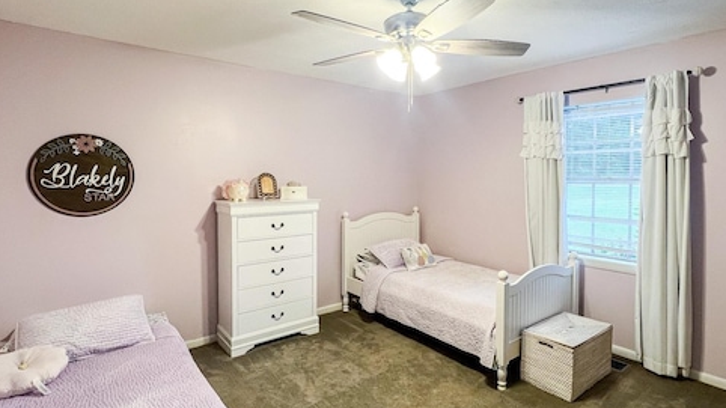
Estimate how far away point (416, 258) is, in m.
3.89
